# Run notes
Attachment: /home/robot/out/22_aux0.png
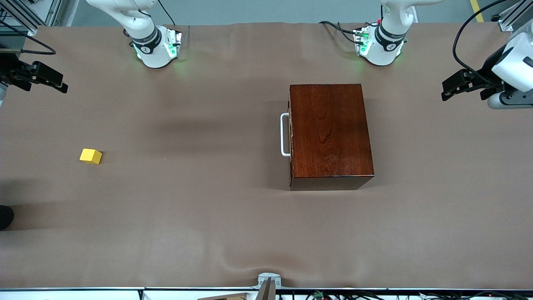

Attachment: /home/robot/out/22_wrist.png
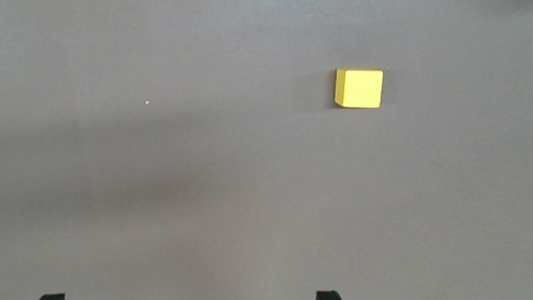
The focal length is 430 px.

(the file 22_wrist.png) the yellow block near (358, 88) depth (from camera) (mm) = 561
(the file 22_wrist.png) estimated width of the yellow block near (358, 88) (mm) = 62
